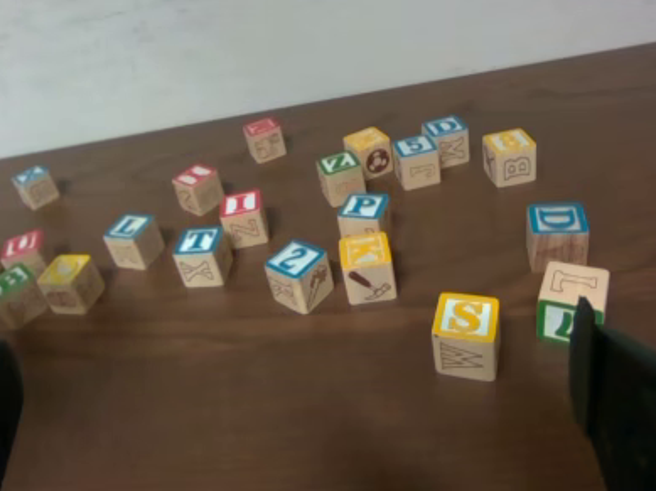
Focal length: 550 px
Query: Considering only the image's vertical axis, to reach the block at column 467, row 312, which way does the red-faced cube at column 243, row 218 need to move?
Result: Down
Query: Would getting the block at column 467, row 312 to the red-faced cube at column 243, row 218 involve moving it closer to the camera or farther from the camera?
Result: Farther
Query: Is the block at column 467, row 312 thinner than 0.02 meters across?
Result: No
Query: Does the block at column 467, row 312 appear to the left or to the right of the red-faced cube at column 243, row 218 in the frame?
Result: Right
